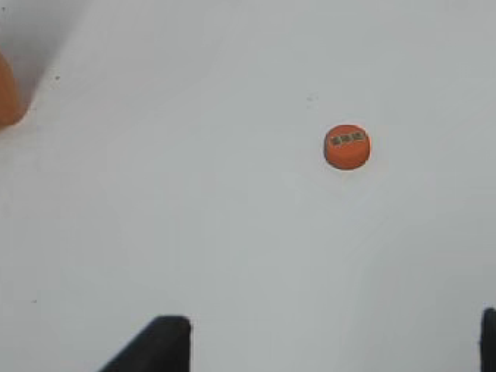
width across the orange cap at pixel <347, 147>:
2.8 centimeters
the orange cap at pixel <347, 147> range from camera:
44.0 centimeters
